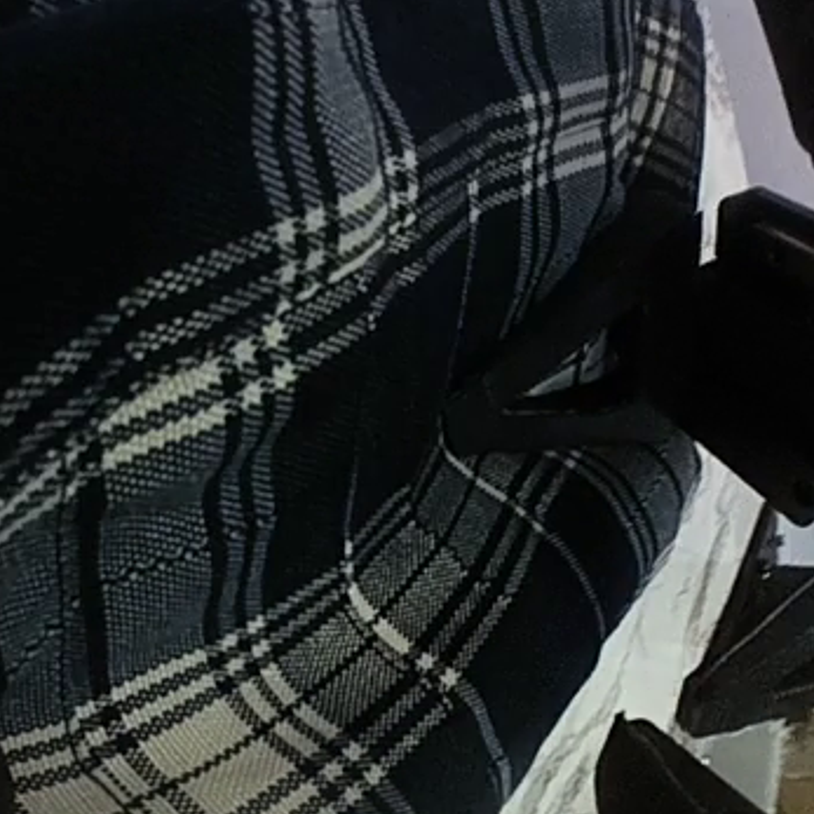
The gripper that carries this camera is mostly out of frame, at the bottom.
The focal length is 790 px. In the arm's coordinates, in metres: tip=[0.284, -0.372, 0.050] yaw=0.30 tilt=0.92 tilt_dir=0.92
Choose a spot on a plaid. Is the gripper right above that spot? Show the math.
Plaid: at (26, 263)
Going straight down, the gripper lands at: (170, 724)
Offset right in the image ≈ -0.035 m
Offset up in the image ≈ 0.062 m
Image right, in the arm's axes = (cos(yaw), sin(yaw)) = (cos(0.30), sin(0.30)) = (0.955, 0.296)
Image up, in the arm's axes = (-sin(yaw), cos(yaw)) = (-0.296, 0.955)
Move = offset right * image right + offset up * image up = -0.035 * (0.955, 0.296) + 0.062 * (-0.296, 0.955) = (-0.052, 0.049) m
Target = tip + move = (0.284, -0.372) + (-0.052, 0.049) = (0.232, -0.323) m
Distance to move = sqrt((-0.052)^2 + 0.049^2) = 0.071 m
Lined up (within 0.02 m)? 0.071 >= 0.02, so no
